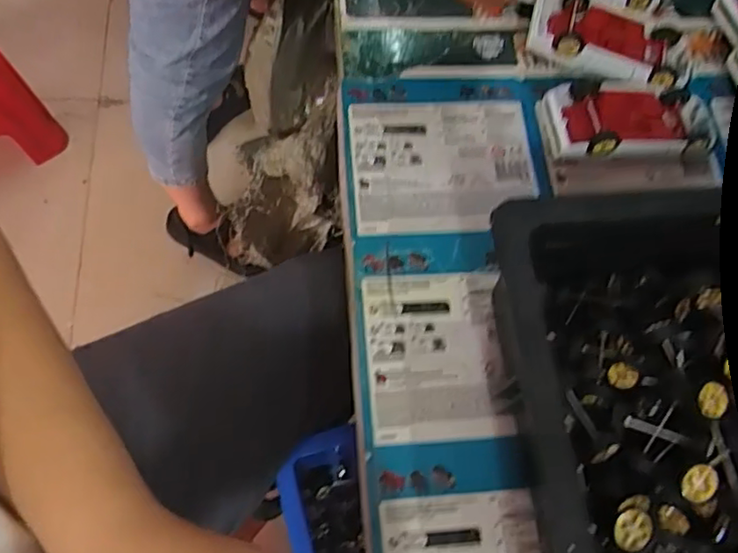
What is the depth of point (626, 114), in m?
0.441
